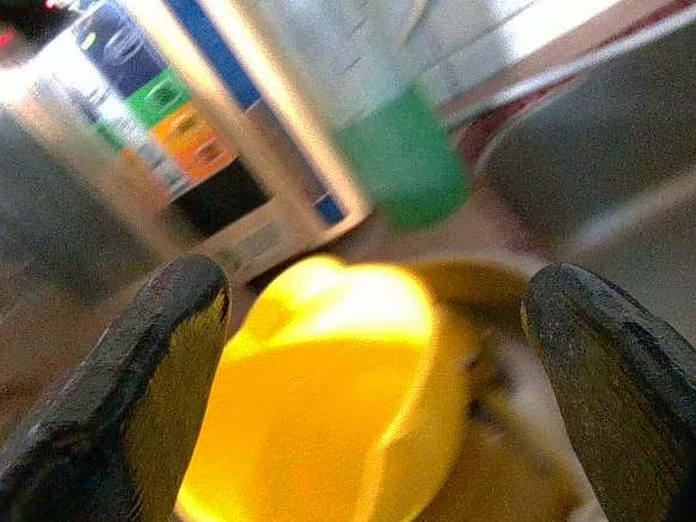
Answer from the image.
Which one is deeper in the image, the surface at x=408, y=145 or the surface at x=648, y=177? The farther one is the surface at x=648, y=177.
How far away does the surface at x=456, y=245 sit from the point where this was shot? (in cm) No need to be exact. 27 cm.
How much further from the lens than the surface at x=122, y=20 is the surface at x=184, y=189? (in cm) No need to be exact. Around 5 cm, I think.
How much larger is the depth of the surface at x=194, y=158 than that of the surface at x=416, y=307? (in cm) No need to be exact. by 11 cm
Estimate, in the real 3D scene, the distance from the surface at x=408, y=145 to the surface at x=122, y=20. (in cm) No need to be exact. Approximately 16 cm.
